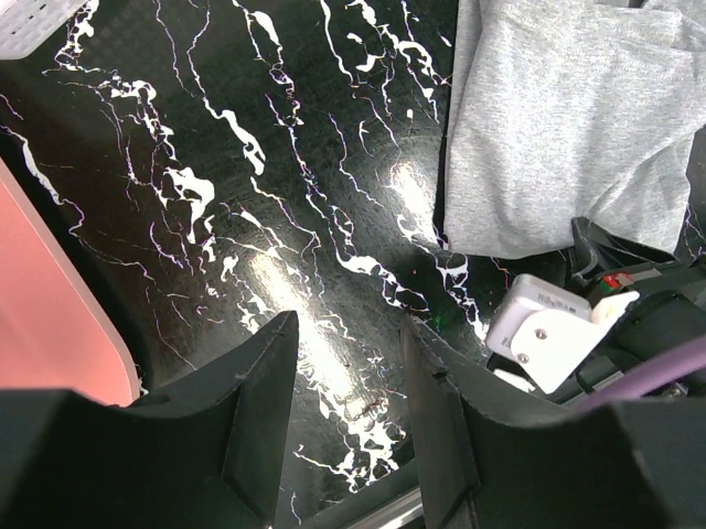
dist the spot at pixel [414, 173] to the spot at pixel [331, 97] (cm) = 8.5
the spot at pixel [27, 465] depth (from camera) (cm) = 3.2
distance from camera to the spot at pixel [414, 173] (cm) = 33.6
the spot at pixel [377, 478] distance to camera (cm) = 37.8
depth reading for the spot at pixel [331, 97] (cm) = 32.2
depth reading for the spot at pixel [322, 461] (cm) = 37.0
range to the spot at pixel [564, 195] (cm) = 33.1
